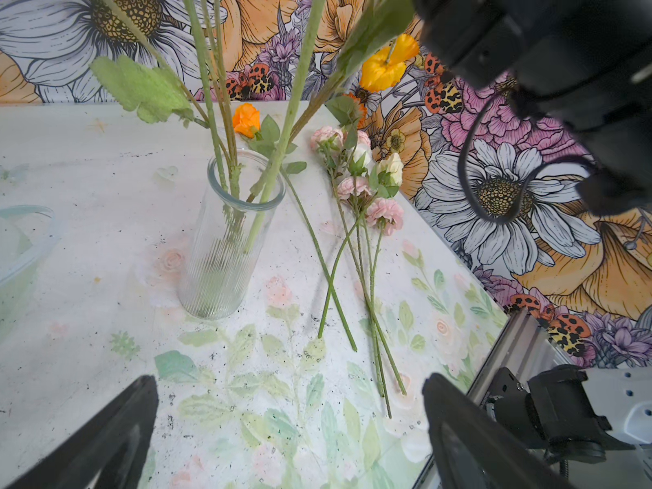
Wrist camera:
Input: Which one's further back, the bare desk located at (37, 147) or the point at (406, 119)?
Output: point at (406, 119)
